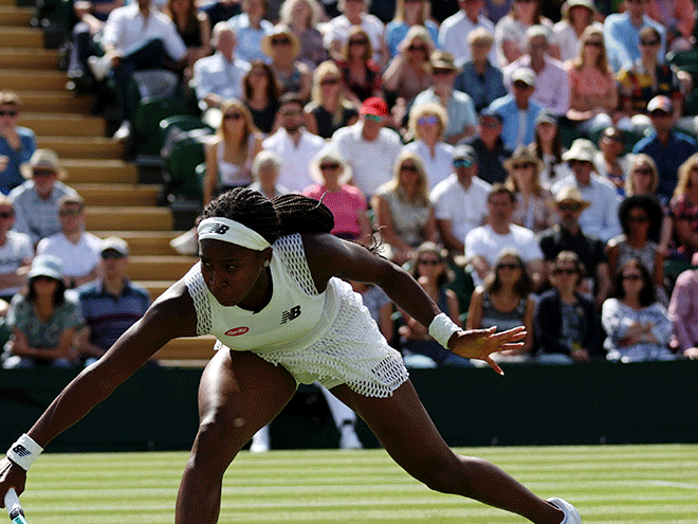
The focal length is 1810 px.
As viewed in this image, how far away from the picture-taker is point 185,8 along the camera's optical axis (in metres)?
18.2

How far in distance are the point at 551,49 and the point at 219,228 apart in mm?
14460

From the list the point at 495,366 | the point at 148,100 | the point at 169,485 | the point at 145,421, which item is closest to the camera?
the point at 495,366

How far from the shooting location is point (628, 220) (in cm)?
1695

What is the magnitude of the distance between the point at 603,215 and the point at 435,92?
6.97ft

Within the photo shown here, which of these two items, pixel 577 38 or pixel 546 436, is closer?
pixel 546 436

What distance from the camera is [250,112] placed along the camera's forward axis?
17257 millimetres

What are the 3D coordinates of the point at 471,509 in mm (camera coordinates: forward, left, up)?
(10761, -728, -1474)

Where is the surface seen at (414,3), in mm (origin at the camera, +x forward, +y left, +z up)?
(18969, -675, 2685)

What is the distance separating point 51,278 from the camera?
14771mm

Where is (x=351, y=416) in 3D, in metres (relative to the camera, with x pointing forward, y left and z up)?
(15.72, -0.02, -1.34)

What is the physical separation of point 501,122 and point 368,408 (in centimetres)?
1223

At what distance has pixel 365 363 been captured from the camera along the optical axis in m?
6.10

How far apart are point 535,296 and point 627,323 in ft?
2.99

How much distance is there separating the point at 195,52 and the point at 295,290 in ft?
42.3

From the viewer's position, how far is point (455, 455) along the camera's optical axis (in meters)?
6.28

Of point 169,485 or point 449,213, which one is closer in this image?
point 169,485

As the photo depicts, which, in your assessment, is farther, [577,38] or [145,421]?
[577,38]

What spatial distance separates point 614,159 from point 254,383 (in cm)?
1281

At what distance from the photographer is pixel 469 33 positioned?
63.5ft

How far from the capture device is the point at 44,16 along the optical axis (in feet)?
67.9

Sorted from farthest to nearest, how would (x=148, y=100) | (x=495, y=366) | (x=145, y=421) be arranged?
(x=148, y=100)
(x=145, y=421)
(x=495, y=366)

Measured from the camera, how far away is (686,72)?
20.9 m
